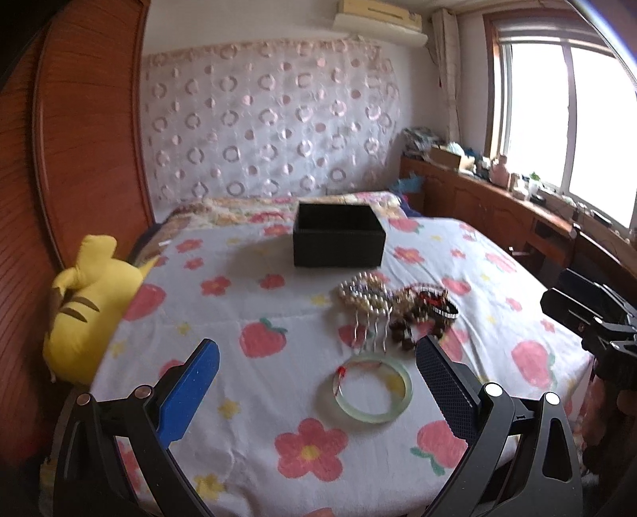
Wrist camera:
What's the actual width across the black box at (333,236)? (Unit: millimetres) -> About 124 mm
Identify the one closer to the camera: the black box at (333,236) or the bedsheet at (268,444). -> The bedsheet
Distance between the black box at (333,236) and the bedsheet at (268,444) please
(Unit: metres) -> About 0.253 m
